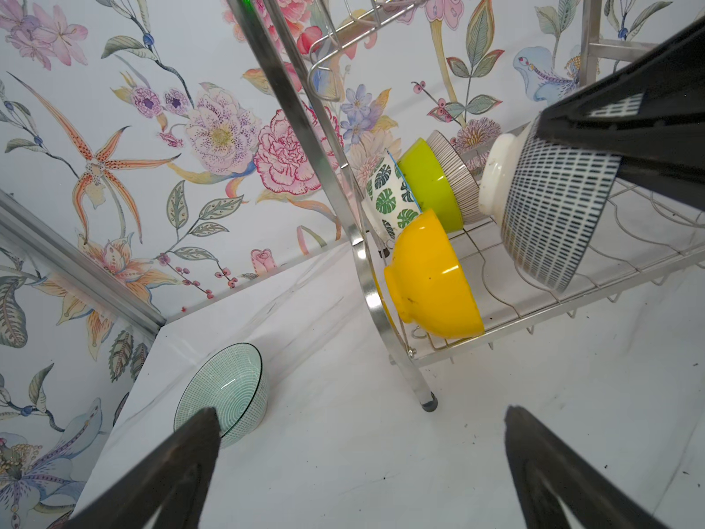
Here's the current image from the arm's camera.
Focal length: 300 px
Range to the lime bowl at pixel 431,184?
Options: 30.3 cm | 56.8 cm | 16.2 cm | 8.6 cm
30.3 cm
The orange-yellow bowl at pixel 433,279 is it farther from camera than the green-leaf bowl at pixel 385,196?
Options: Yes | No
No
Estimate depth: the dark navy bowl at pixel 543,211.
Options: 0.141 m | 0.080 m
0.141 m
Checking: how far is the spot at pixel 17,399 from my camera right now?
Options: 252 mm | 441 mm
441 mm
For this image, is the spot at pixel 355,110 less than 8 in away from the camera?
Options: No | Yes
No
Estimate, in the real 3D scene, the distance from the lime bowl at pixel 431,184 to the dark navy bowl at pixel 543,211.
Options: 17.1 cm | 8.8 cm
17.1 cm
